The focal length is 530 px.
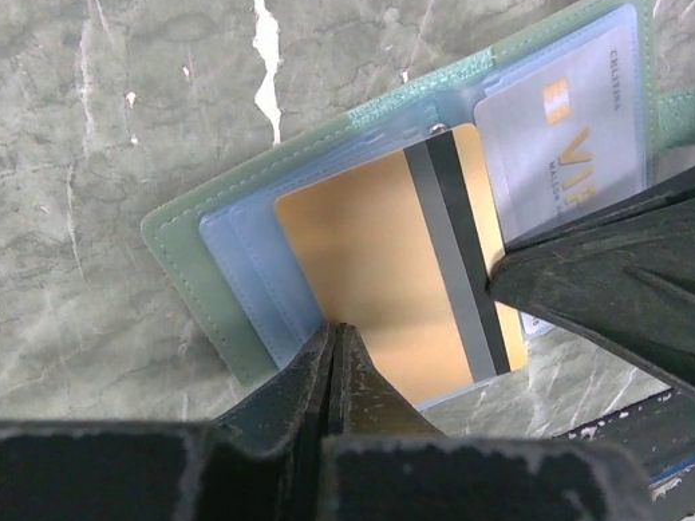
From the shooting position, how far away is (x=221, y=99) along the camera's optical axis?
125 millimetres

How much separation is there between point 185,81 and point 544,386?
0.581 ft

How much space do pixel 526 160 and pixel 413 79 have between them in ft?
0.133

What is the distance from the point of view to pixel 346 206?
0.442ft

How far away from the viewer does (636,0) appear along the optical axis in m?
0.157

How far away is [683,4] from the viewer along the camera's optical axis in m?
0.167

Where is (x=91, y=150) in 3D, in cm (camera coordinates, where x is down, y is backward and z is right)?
(-2.4, -11.8, -5.7)

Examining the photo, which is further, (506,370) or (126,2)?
(506,370)

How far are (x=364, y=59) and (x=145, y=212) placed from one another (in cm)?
6.7

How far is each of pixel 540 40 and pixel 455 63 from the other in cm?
2.6

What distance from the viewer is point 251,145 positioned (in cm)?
13.1

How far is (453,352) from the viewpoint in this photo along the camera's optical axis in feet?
0.530

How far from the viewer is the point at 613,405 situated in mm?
240

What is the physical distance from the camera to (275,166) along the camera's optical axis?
5.25 inches

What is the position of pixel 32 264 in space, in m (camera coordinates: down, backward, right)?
(0.001, -0.122, -0.073)

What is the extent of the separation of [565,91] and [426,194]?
2.03 inches

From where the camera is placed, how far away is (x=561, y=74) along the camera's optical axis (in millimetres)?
145

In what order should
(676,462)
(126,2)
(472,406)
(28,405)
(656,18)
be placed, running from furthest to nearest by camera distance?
(676,462), (472,406), (656,18), (28,405), (126,2)

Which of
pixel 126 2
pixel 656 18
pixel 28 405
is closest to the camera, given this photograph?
pixel 126 2

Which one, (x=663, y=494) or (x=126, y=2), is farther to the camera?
(x=663, y=494)

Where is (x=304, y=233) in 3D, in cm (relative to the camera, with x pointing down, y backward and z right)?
(-0.7, -13.6, -1.1)

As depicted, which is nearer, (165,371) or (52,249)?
(52,249)

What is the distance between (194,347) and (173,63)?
0.242ft
